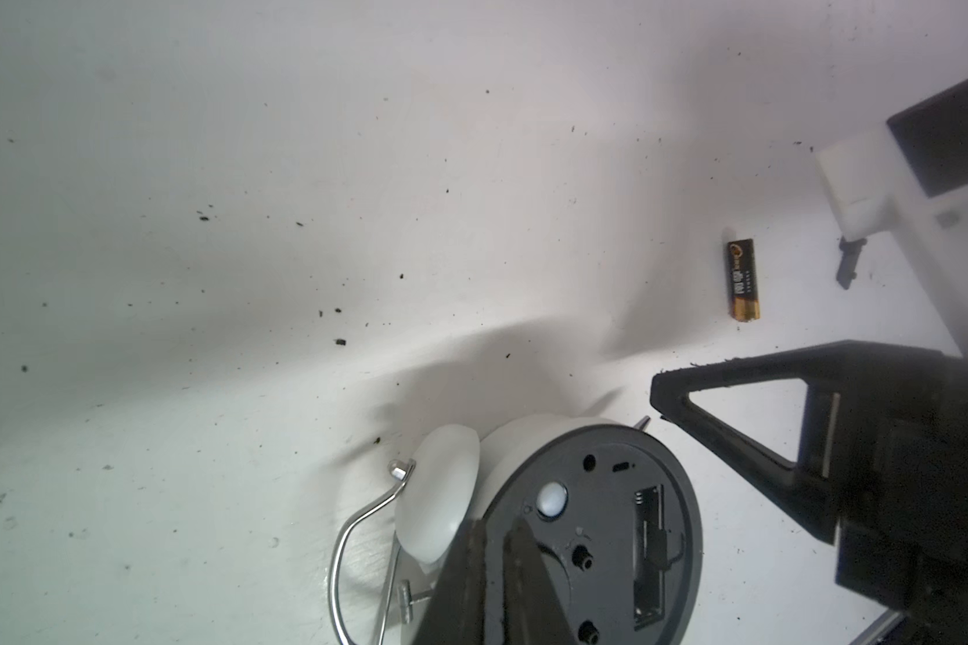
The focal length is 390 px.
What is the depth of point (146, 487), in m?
0.143
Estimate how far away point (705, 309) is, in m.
0.251
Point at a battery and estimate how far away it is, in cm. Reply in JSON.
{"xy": [738, 251], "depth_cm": 25.0}
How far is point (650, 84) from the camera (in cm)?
23.2
